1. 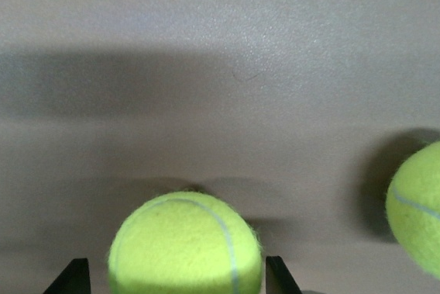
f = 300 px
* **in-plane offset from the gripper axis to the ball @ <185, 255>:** 0.2 in to the right, then 1.1 in up
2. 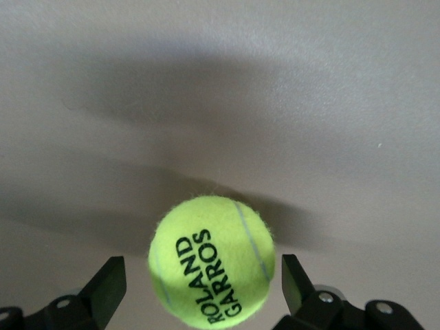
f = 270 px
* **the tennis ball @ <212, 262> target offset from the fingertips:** 0.2 in to the right, then 0.9 in up, then 1.9 in back
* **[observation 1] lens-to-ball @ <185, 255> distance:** 4.5 in
